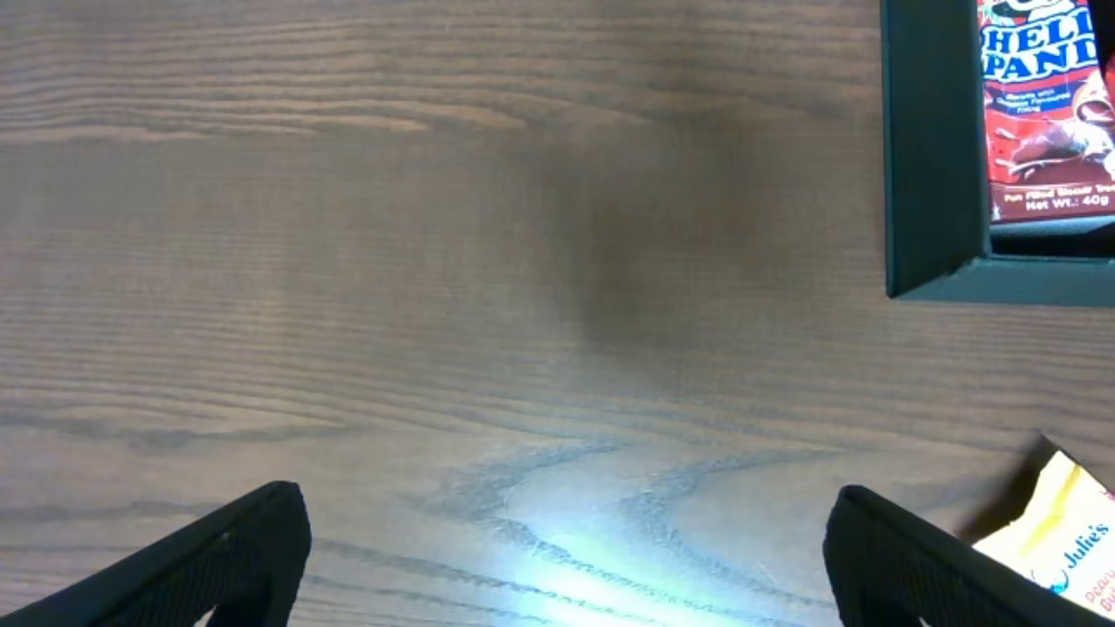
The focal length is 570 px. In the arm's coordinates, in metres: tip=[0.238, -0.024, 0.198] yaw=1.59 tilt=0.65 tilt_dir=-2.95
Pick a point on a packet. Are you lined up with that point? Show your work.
Packet: pixel (1054, 546)
Spot straight below the gripper: (610, 450)
Error right in the image ≈ 0.197 m
Error up in the image ≈ -0.038 m
Image right, in the arm's axes = (cos(yaw), sin(yaw)) = (cos(1.59), sin(1.59)) = (-0.019, 1.000)
Image up, in the arm's axes = (-sin(yaw), cos(yaw)) = (-1.000, -0.019)
Move = error right × image right + error up × image up = 0.197 × (-0.019, 1.000) + (-0.038) × (-1.000, -0.019) = (0.034, 0.198) m
Target = tip + move = (0.238, -0.024) + (0.034, 0.198) = (0.272, 0.174) m
Length of the move = √(0.034² + 0.198²) = 0.201 m
Lined up (within 0.02 m)? 0.201 ≥ 0.02, so no
